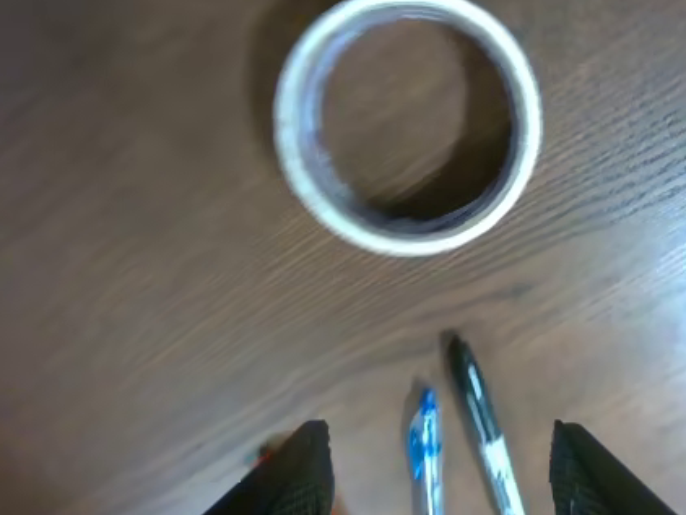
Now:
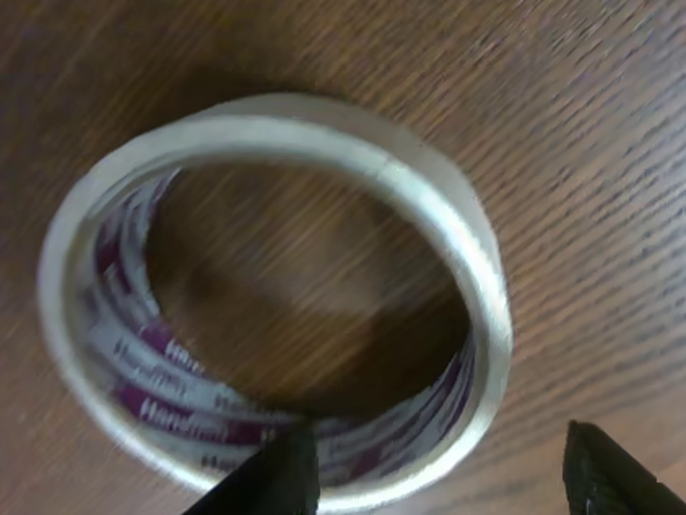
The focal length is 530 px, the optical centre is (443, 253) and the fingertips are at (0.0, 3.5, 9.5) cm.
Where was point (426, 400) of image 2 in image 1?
[475, 203]
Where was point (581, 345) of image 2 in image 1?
[571, 180]
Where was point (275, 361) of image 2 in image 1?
[383, 171]
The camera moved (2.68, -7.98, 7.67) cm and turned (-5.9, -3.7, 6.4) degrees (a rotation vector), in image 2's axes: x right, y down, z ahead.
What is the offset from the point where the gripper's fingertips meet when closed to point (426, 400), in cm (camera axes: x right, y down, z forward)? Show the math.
Match in image 1: (475, 203)
Lens distortion: small
With the camera's turn undone = (475, 203) rotated by (5.9, 3.7, -6.4) degrees = (501, 142)
Disparity in y = 142 − 400 = -258 px
Pixels from centre = 142 − 253 = -111 px
Depth = (focal length × move down − pixels from centre × move ahead) ÷ disparity = (530 × (-7.98) − (-111) × 7.67) ÷ (-258) = (-4229.4 − (-851.37)) ÷ (-258) = -3378.03 ÷ (-258) = 13.1 cm
Right of the camera = (x − centre x) × depth ÷ focal length = (426 − 443) × 13.1 ÷ 530 = -0.4 cm
Down from the camera = (y − centre y) × depth ÷ focal length = (400 − 253) × 13.1 ÷ 530 = 3.6 cm
Offset = (right, down, depth) − fingertips = (-0.4, 3.6, 13.1) − (0.0, 3.5, 9.5) = (-0.4, 0.1, 3.6) cm
Between the fingers? no
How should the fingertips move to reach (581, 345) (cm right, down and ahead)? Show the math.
Match in image 1: (571, 180)
Lens distortion: small
With the camera's turn undone = (571, 180) rotated by (5.9, 3.7, -6.4) degrees = (599, 105)
Disparity in y = 105 − 345 = -240 px
Pixels from centre = 105 − 253 = -148 px
Depth = (focal length × move down − pixels from centre × move ahead) ÷ disparity = (530 × (-7.98) − (-148) × 7.67) ÷ (-240) = (-4229.4 − (-1135.16)) ÷ (-240) = -3094.24 ÷ (-240) = 12.9 cm
Right of the camera = (x − centre x) × depth ÷ focal length = (581 − 443) × 12.9 ÷ 530 = 3.4 cm
Down from the camera = (y − centre y) × depth ÷ focal length = (345 − 253) × 12.9 ÷ 530 = 2.2 cm
Offset = (right, down, depth) − fingertips = (3.4, 2.2, 12.9) − (0.0, 3.5, 9.5) = (3.4, -1.3, 3.4) cm
Between the fingers? no
